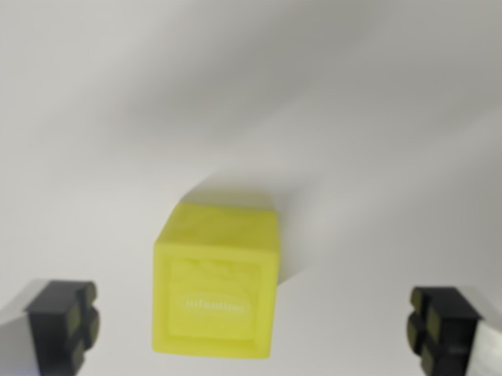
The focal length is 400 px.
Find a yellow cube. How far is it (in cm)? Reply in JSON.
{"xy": [216, 256], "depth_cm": 17.5}
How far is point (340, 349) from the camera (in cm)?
24.6
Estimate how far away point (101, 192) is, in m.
0.219
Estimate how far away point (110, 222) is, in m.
0.224
